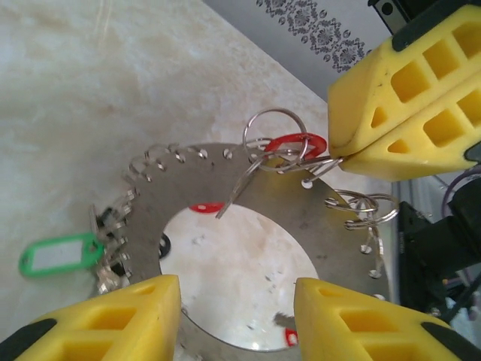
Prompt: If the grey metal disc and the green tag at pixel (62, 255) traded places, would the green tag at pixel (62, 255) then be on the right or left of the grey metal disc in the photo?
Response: Right

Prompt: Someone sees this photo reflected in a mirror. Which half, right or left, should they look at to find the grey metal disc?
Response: Right

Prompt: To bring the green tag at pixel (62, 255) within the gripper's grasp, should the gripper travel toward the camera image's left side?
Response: Yes

